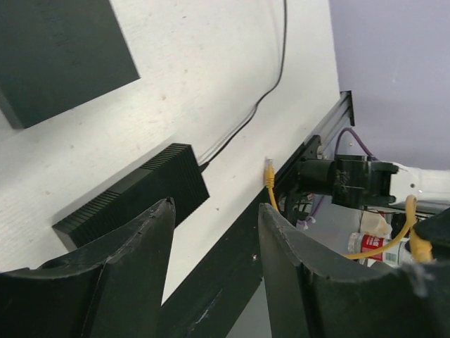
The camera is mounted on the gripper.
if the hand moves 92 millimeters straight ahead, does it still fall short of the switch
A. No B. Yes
A.
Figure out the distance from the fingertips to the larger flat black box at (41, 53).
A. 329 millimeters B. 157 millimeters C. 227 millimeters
B.
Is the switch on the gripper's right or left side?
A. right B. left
B.
